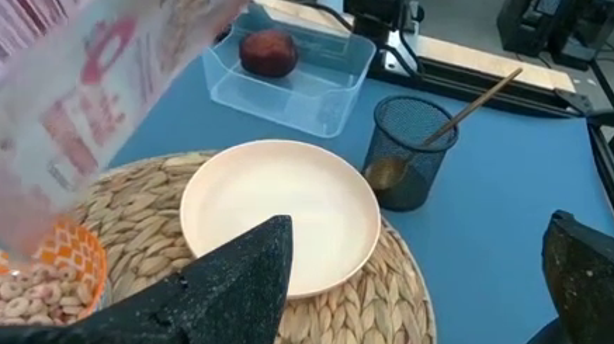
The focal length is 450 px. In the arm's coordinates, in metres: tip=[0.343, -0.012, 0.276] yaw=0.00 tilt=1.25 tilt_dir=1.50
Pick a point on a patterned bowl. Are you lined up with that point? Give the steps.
Patterned bowl: pixel (23, 277)
Where the gripper would land, going straight down: below the image
Error right in the image ≈ -0.211 m
Error up in the image ≈ 0.116 m
Image right, in the arm's axes = (cos(yaw), sin(yaw)) = (cos(0.00), sin(0.00)) = (1.000, 0.000)
Image up, in the arm's axes = (-sin(yaw), cos(yaw)) = (0.000, 1.000)
Move = error right × image right + error up × image up = -0.211 × (1.000, 0.000) + 0.116 × (0.000, 1.000) = (-0.211, 0.116) m
Goal = tip + move = (0.343, -0.012) + (-0.211, 0.116) = (0.132, 0.104) m
Length of the move = √((-0.211)² + 0.116²) = 0.241 m
Lined up (within 0.02 m)? 0.241 ≥ 0.02, so no
